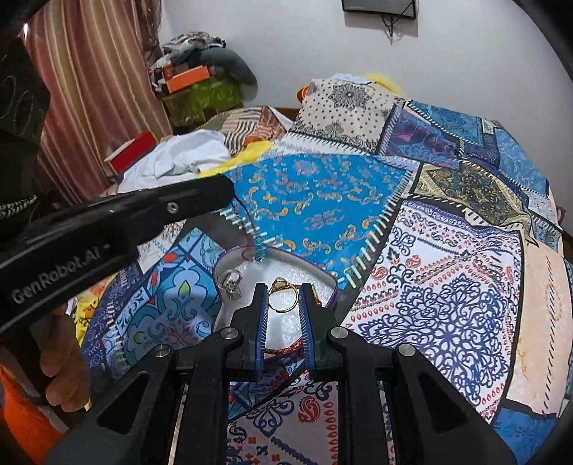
What is the depth value of the surface at x=376, y=157? Answer: 34.6 cm.
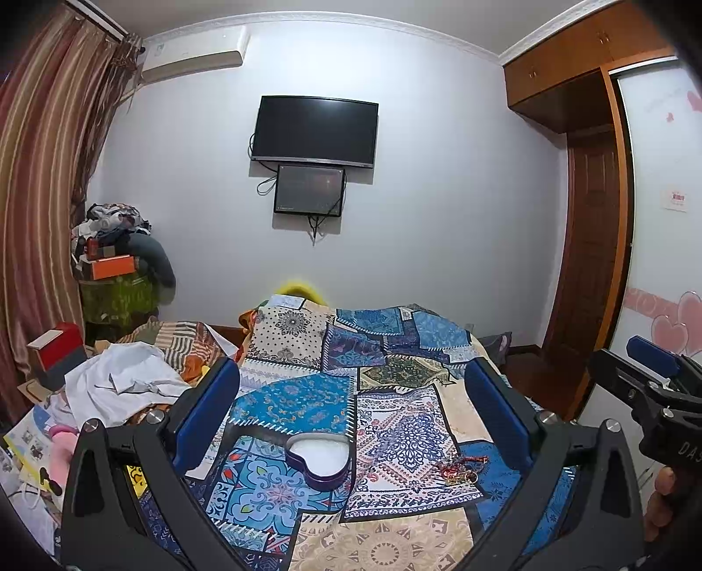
What is the depth value of the surface at x=557, y=166? Answer: 170.7 cm.
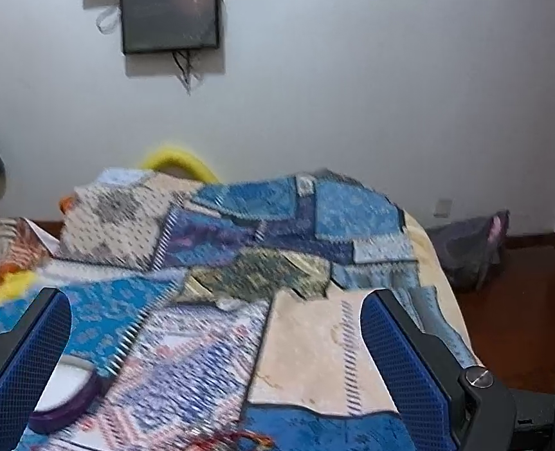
What is the depth value of the surface at x=540, y=72? Answer: 158.3 cm.
